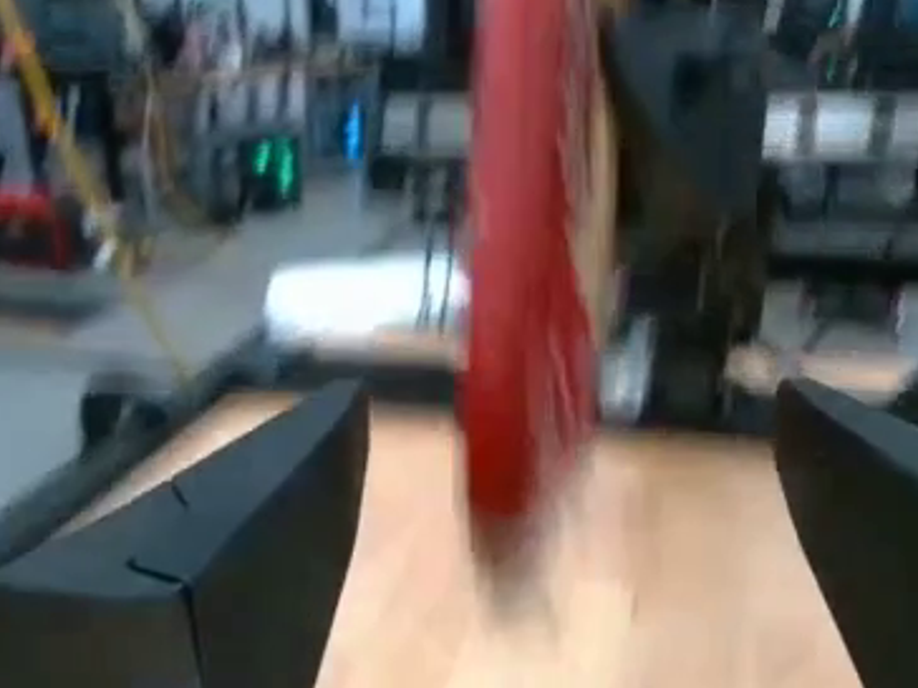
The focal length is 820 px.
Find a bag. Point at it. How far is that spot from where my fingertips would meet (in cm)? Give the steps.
Where the fingertips would meet: pixel (576, 430), depth ~ 11.0 cm
Bag: pixel (31, 225), depth ~ 383.9 cm
Ahead = object depth - fingertip depth = 383.9 - 11.0 = 372.9 cm
Right of the fingertips ~ -223.1 cm
Down from the fingertips ~ -31.4 cm
Total distance = sqrt(ahead**2 + right**2 + down**2) = sqrt(372.9**2 + (-223.1)**2 + (-31.4)**2) = 435.7 cm
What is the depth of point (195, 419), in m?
0.617
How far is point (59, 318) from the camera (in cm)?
341.8
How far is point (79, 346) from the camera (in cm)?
310.3
